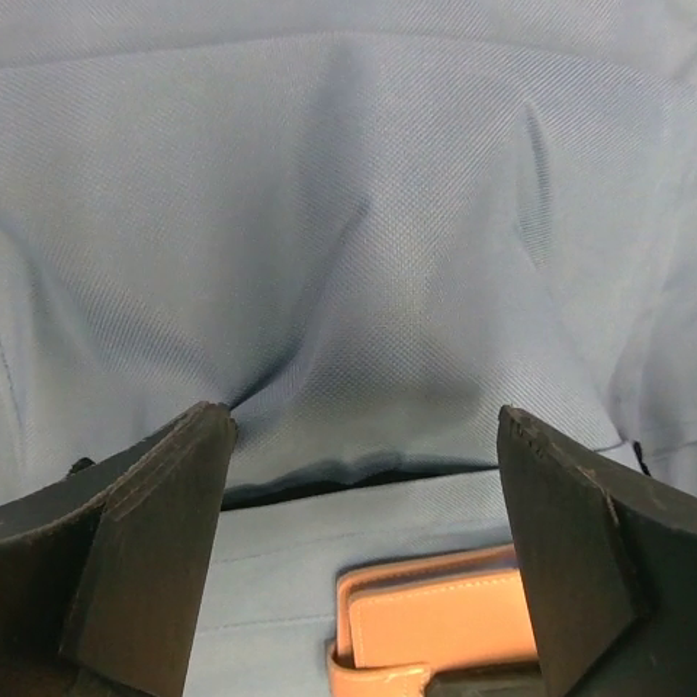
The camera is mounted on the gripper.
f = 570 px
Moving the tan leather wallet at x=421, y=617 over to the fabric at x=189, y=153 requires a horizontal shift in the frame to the left.
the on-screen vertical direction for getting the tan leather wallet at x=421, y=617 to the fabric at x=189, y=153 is up
